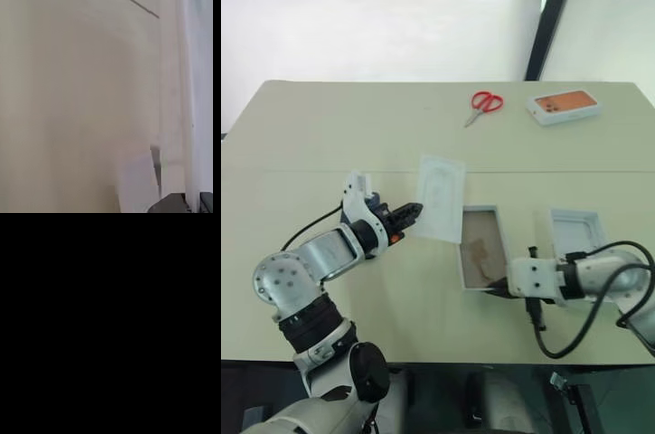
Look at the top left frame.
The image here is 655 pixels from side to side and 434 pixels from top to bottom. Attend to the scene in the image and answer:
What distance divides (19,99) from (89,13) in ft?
0.27

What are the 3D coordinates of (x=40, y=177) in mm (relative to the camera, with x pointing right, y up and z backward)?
(-26, -28, -175)

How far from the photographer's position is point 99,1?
0.853 ft

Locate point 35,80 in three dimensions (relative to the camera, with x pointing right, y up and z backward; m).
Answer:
(-0.030, 0.011, -0.195)

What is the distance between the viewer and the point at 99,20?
252 mm

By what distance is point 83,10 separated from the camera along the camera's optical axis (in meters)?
0.24

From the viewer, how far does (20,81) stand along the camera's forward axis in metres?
0.19

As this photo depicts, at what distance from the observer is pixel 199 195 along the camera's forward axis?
8.9 cm

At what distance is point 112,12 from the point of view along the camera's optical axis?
265 mm

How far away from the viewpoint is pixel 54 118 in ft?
0.64

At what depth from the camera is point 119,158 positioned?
0.21 m

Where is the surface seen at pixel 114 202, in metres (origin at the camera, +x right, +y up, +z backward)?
(0.004, -0.045, -0.199)

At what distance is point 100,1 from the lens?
0.26 metres
